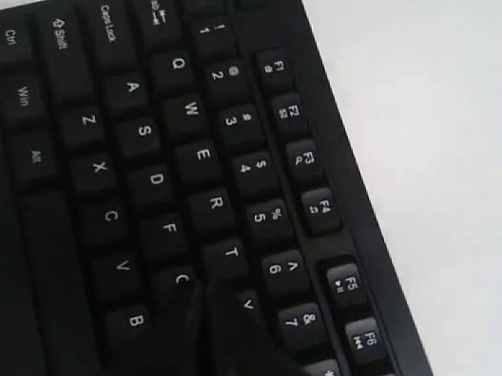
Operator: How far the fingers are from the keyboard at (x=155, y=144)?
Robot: Around 82 mm
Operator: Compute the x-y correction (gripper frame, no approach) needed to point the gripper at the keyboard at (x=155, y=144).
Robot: Left: 17 mm, up: 35 mm
